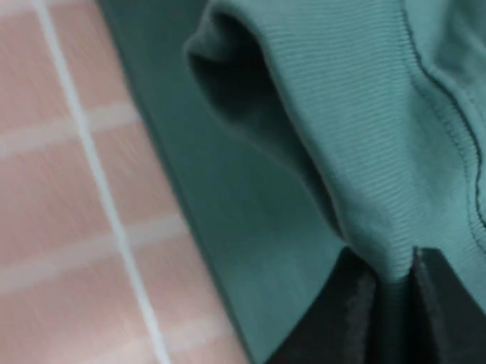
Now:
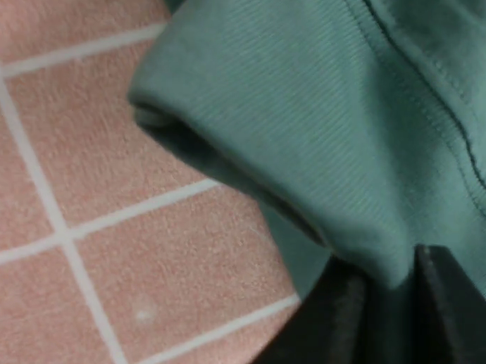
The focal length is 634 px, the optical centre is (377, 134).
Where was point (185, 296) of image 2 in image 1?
out of view
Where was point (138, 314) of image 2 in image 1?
out of view
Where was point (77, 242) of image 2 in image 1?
out of view
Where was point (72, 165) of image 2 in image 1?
out of view
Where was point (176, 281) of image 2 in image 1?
out of view
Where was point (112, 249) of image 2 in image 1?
out of view
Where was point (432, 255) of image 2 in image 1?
on the gripper
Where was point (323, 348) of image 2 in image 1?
on the gripper
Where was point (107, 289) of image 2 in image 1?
out of view
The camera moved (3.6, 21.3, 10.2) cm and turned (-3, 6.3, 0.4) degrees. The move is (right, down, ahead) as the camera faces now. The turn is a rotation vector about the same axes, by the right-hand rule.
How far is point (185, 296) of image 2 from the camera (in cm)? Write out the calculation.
Match in image 1: out of view, so can't triangulate
Depth by eye: about 15.8 cm
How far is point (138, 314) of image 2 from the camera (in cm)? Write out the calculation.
Match in image 1: out of view, so can't triangulate
Depth by eye: about 15.4 cm
